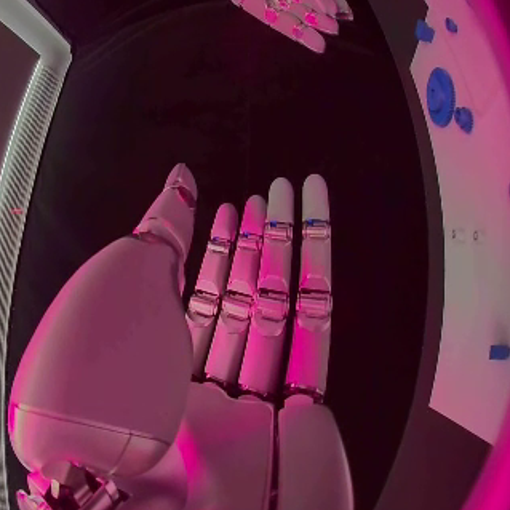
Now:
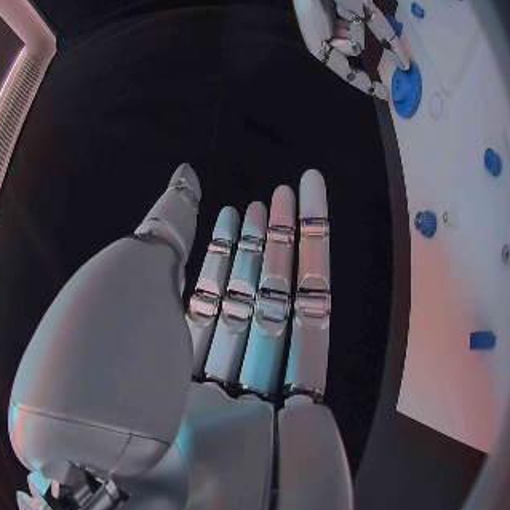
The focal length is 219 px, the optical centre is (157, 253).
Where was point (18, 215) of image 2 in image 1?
[50, 226]
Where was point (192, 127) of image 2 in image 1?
[223, 131]
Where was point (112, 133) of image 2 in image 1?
[141, 141]
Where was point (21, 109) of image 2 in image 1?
[43, 120]
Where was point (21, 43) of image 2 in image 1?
[36, 56]
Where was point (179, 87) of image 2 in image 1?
[206, 89]
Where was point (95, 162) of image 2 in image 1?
[126, 171]
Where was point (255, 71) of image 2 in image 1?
[281, 68]
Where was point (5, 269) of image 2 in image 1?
[41, 280]
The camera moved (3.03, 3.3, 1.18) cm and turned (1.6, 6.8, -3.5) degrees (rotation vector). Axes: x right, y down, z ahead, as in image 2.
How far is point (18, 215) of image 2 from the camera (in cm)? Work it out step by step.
Same point in image 1: (50, 226)
Lens distortion: too large to triangulate
Estimated depth ~ 86.0 cm
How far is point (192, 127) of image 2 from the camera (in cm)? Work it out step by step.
Same point in image 1: (223, 131)
Lens distortion: too large to triangulate
Estimated depth ~ 50.8 cm
